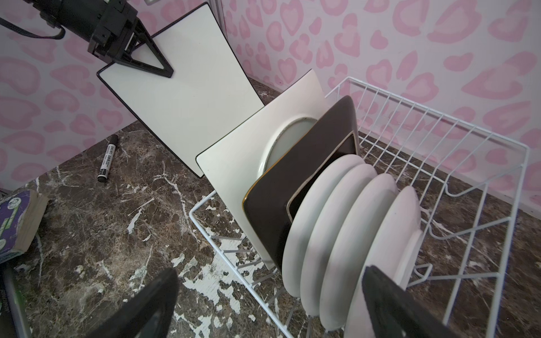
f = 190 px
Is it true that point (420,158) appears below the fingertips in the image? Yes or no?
No
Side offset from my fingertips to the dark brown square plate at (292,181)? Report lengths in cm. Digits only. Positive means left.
-2.6
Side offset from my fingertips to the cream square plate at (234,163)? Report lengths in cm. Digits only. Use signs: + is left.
3.5
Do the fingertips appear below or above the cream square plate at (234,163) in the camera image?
Below
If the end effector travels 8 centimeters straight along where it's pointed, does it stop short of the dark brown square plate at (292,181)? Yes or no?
Yes
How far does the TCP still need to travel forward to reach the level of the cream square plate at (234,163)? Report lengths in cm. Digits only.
12.5
